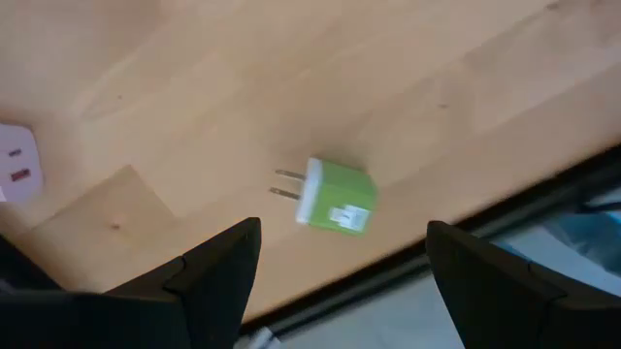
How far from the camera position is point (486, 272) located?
0.07 m

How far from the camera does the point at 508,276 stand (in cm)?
6.7

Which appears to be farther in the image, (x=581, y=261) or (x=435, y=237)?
(x=581, y=261)

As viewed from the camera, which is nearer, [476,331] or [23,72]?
[476,331]

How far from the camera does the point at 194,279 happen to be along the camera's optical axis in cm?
6.4

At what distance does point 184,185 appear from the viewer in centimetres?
19.7

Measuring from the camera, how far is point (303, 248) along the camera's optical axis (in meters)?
0.22

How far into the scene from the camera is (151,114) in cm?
18.0

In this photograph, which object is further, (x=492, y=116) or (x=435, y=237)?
(x=492, y=116)

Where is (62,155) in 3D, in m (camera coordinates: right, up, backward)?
(-0.152, 0.013, -0.188)

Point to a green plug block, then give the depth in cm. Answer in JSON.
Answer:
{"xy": [334, 198], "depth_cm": 16.7}

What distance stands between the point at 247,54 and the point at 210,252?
12.5cm

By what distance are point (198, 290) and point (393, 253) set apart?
0.581 feet

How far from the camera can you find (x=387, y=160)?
0.632ft

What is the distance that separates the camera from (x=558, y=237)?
0.21 m

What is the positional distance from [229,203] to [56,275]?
141 millimetres

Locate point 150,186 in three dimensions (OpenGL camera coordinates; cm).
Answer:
(-10.2, -0.6, -19.7)

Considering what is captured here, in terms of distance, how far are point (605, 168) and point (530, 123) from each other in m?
0.06
